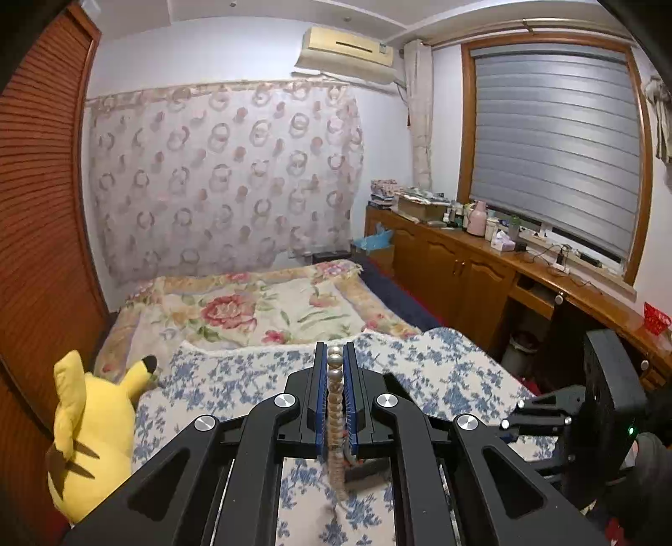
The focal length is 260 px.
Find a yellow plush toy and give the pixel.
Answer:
(91, 420)

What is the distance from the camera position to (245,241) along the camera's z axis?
203.0 cm

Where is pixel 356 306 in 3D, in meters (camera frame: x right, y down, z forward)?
(0.096, 0.154, 1.191)

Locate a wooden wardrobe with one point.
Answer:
[37, 210]

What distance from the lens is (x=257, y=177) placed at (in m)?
1.883

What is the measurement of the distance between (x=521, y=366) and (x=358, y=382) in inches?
69.86

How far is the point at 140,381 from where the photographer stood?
19.02 inches

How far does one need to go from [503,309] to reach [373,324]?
0.821 meters

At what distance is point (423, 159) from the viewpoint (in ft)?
6.659

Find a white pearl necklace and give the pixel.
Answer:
[335,391]

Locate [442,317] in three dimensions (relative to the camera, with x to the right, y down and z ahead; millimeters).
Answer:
(754, 307, 1706)

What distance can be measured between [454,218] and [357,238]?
95.9cm

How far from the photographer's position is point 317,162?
6.644ft

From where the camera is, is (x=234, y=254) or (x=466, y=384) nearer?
(x=466, y=384)

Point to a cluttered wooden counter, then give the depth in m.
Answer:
[462,260], 1.507 m

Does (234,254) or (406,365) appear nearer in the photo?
(406,365)

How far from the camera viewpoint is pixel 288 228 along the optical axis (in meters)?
2.152

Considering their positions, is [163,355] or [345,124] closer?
[163,355]

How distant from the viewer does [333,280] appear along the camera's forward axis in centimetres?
141.6

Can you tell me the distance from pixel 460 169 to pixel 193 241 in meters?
2.221

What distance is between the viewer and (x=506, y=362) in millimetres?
1382
